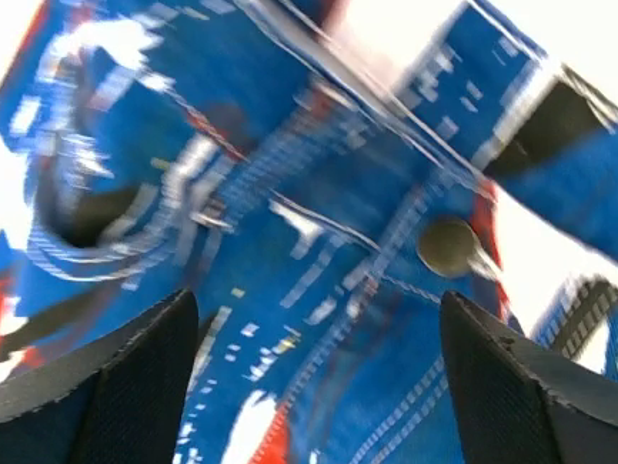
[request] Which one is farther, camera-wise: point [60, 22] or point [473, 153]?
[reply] Point [60, 22]
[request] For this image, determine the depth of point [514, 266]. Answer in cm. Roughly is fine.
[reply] About 16 centimetres
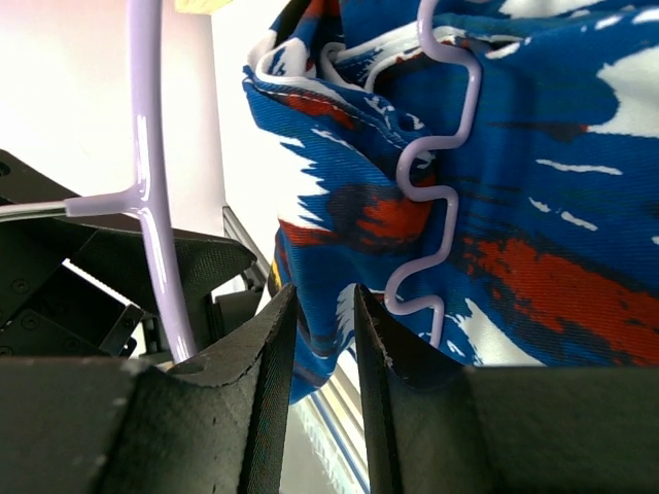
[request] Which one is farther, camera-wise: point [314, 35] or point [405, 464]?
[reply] Point [314, 35]
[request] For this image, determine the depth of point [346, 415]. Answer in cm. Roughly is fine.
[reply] About 34 centimetres
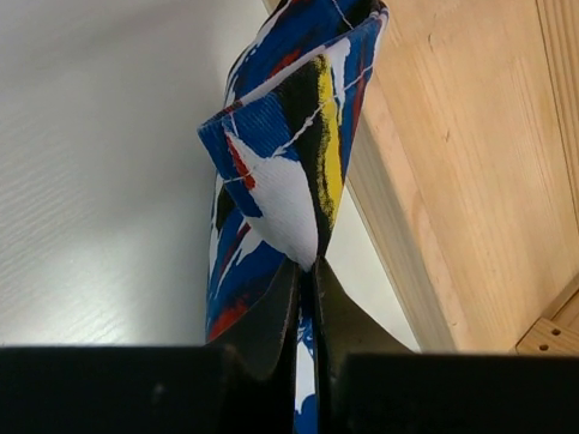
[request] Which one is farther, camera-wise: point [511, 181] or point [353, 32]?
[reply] Point [511, 181]
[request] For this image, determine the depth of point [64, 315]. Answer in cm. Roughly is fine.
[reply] About 24 centimetres
